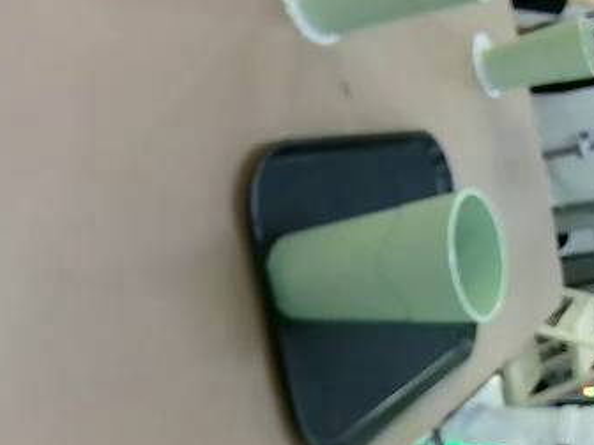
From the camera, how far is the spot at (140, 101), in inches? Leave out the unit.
16.2
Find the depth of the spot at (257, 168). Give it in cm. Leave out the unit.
47.3
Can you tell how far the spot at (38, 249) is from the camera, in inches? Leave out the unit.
13.5
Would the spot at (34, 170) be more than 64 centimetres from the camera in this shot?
no
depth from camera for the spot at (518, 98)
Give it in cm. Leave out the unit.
99.4
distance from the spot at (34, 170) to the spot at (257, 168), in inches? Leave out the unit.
6.9
